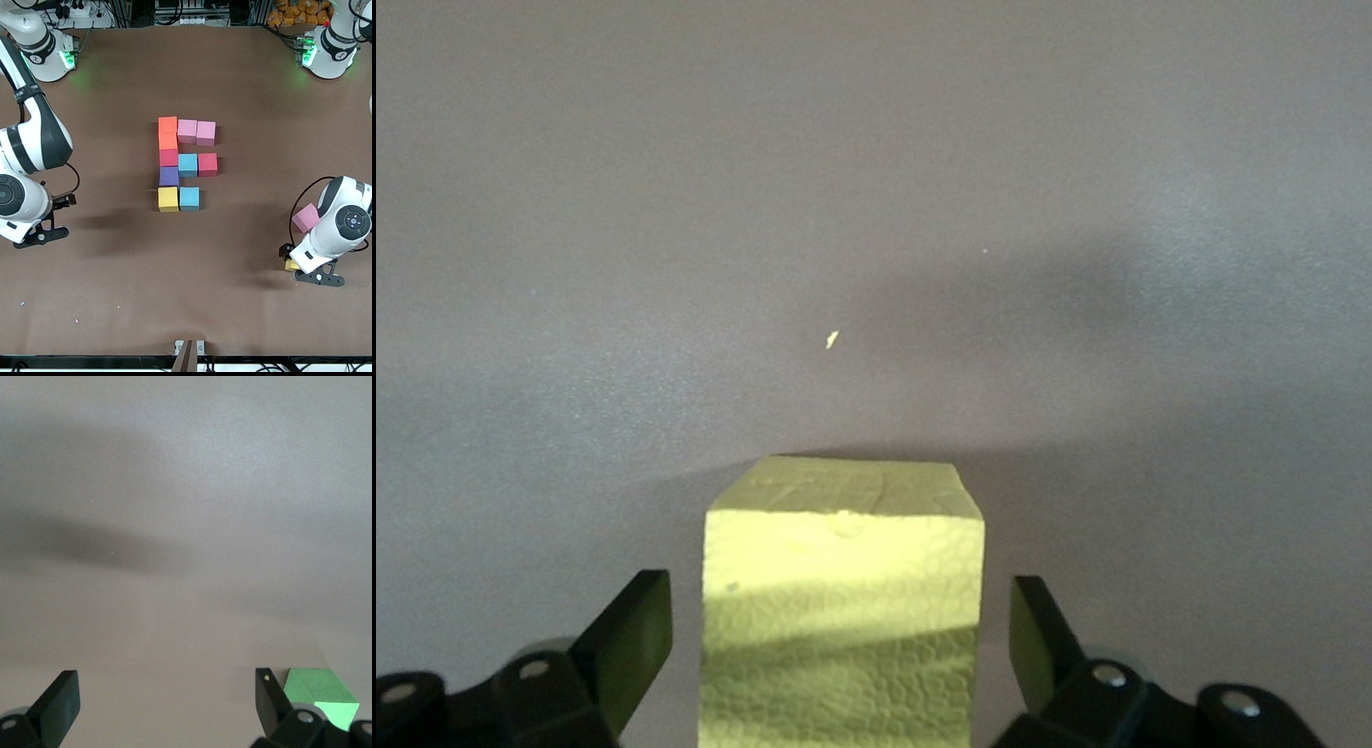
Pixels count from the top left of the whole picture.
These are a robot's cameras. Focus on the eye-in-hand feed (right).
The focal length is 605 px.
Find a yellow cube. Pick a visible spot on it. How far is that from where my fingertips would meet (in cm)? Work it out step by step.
Where the fingertips would meet: at (841, 609), depth ~ 16.4 cm
Yellow cube: at (843, 609), depth ~ 12.8 cm
Ahead = object depth - fingertip depth = 12.8 - 16.4 = -3.6 cm
Right of the fingertips ~ 0.3 cm
Down from the fingertips ~ -1.4 cm
Total distance = sqrt(ahead**2 + right**2 + down**2) = sqrt((-3.6)**2 + 0.3**2 + (-1.4)**2) = 3.9 cm
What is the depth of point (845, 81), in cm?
18.5
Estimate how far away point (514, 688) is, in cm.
10.0
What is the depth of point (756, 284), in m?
0.188
